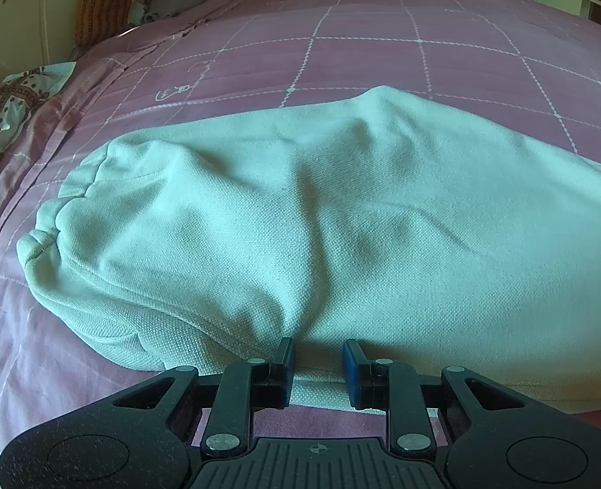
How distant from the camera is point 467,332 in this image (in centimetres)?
14.3

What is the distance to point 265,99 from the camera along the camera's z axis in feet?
1.071

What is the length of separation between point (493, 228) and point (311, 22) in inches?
18.90

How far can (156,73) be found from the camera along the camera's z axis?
1.507 feet

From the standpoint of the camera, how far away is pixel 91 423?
0.056 meters

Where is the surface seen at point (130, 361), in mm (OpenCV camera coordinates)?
(-91, 60, 148)

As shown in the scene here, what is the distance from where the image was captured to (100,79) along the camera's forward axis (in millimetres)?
497

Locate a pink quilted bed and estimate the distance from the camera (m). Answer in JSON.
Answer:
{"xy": [362, 56], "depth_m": 0.357}

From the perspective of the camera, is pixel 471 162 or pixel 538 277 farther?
pixel 471 162

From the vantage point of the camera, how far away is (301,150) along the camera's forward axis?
8.42 inches

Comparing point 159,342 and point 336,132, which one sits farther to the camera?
point 336,132

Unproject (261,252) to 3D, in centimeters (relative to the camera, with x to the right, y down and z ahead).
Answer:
(-2.0, 0.4, 16.8)

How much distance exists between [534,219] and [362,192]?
4.56 inches

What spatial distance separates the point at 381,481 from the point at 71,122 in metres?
0.633

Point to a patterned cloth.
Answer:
(1, 107)

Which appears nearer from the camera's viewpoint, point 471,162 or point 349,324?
point 349,324

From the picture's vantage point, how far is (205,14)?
0.738 m

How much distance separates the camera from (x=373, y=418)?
130 millimetres

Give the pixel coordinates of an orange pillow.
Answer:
[100,7]

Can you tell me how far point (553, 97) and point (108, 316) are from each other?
466 millimetres
